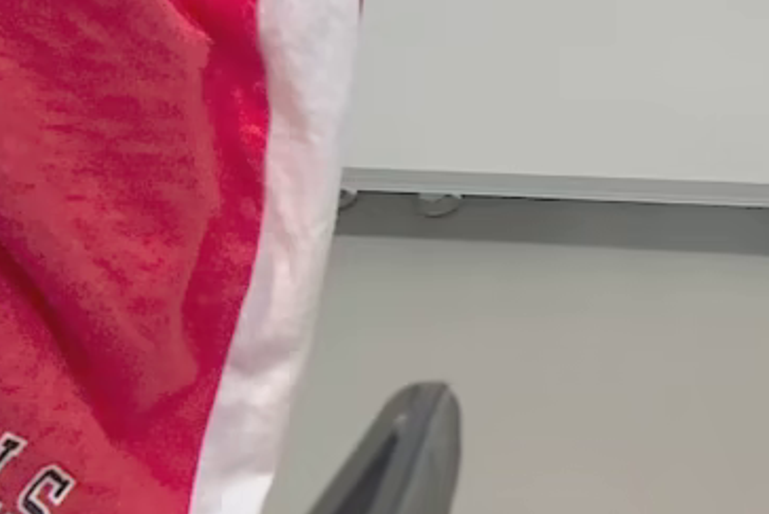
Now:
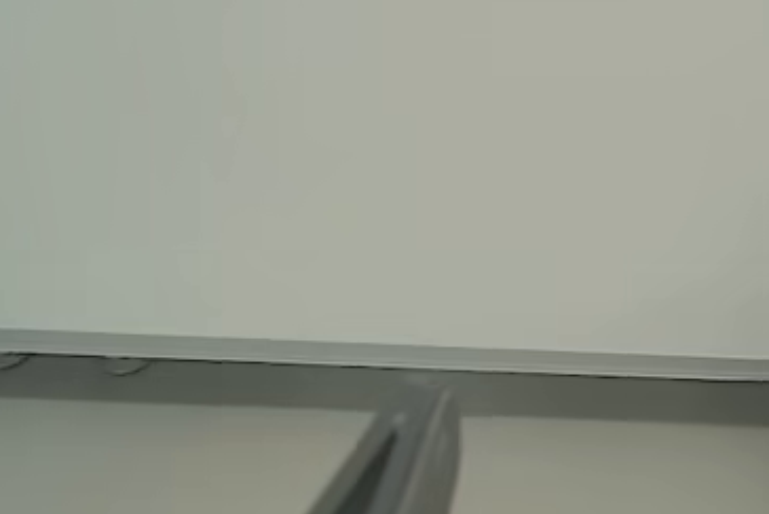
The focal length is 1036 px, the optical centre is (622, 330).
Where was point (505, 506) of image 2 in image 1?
out of view
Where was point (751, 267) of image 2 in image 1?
out of view
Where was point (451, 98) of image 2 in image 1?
out of view
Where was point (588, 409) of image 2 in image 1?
out of view
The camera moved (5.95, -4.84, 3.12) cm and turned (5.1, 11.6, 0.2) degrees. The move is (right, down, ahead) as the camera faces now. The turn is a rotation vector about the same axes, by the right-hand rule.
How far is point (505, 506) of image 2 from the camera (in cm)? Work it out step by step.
In image 1: out of view, so can't triangulate
Depth by eye ≈ 72.1 cm
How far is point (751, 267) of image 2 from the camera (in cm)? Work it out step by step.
In image 1: out of view, so can't triangulate
Depth by eye ≈ 69.3 cm
